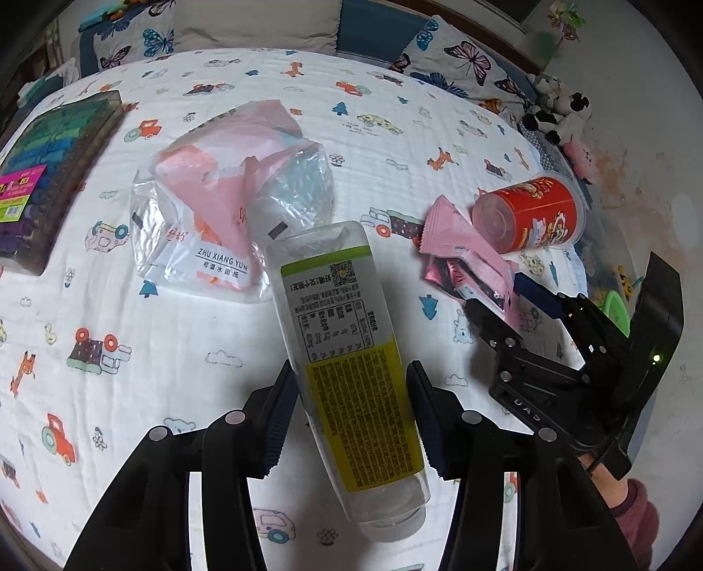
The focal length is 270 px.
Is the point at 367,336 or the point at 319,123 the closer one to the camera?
the point at 367,336

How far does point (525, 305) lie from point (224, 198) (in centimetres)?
26.6

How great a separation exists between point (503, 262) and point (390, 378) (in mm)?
139

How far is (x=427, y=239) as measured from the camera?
0.622 ft

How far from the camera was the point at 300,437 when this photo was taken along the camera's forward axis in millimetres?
142

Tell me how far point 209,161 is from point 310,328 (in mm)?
106

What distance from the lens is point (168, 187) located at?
124 millimetres

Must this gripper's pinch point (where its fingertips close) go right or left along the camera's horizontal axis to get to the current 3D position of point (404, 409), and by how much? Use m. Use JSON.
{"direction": "right", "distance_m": 0.021}

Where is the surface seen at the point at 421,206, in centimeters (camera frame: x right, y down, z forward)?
(6.2, -8.1, 22.2)

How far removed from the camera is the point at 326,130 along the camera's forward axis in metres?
0.223

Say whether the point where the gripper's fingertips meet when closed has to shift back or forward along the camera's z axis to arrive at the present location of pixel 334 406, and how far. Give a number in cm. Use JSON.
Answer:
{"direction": "back", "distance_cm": 3.6}

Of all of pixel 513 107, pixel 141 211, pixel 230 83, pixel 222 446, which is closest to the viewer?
pixel 222 446

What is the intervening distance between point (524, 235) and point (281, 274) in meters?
0.198

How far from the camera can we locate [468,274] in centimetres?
17.5

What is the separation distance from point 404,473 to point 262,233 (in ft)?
0.463

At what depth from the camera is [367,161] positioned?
0.729 feet

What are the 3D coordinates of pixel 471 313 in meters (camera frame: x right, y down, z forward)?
(0.088, 0.011, 0.184)

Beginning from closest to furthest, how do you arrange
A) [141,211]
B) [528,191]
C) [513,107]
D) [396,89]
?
[141,211] → [528,191] → [396,89] → [513,107]

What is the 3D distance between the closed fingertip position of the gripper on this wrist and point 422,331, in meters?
0.075

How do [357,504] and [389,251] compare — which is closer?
[357,504]

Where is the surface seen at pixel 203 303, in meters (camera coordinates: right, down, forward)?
(-0.091, 0.003, 0.149)

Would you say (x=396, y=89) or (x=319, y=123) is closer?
(x=319, y=123)

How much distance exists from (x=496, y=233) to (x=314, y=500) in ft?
0.807

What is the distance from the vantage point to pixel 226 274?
0.139m

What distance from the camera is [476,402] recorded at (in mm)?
180

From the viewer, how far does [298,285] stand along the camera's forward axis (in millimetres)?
96

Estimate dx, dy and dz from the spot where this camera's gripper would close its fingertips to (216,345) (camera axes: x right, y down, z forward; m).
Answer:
(-0.079, -0.008, 0.014)
